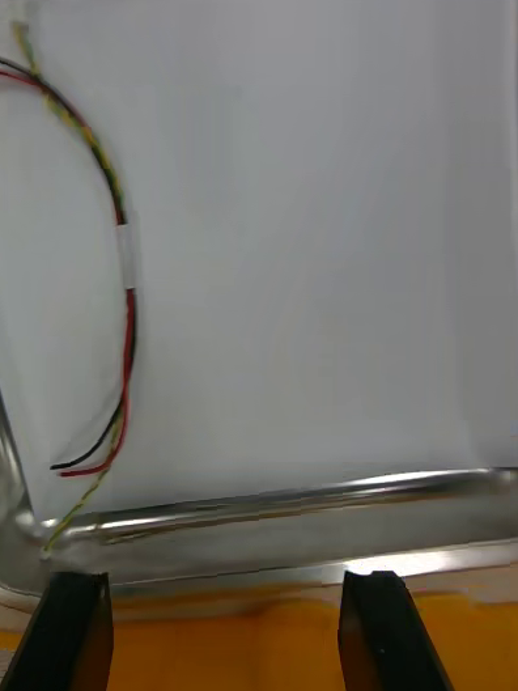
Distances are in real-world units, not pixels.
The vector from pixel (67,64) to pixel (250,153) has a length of 7.1 cm.
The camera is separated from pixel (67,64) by 17.3 cm.
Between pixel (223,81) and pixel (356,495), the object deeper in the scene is pixel (356,495).
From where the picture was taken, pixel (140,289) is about 19.7 cm away.
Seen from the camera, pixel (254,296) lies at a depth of 19.9 cm.
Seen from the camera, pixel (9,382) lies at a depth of 20.7 cm.
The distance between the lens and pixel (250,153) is 18.4 cm.
